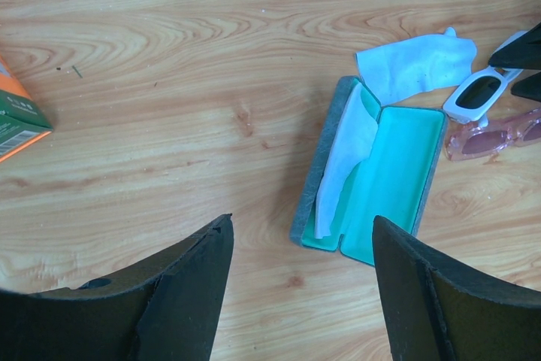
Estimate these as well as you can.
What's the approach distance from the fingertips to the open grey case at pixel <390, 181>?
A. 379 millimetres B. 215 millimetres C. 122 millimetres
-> C.
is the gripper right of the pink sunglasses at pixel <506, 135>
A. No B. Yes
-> A.
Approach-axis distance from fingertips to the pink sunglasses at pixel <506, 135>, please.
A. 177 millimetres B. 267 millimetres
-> A.
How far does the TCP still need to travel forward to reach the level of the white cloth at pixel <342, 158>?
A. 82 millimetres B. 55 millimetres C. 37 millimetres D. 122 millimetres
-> D.
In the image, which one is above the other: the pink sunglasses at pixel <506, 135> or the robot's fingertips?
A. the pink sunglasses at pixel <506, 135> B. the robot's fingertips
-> A.
